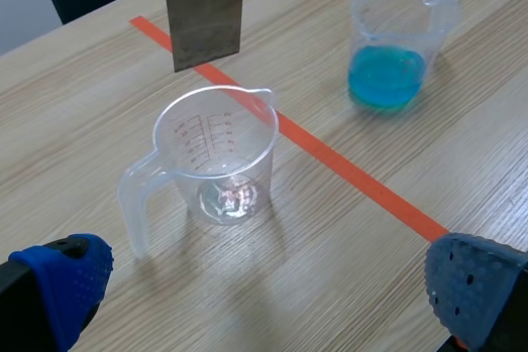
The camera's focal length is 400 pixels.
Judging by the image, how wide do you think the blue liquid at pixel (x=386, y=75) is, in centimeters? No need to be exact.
It measures about 7cm.
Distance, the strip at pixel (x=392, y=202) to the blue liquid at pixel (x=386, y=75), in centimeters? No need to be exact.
13cm
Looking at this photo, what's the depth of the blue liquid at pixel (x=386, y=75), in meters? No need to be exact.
0.37m, roughly.
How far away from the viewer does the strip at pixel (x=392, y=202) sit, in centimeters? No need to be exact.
Approximately 35cm.
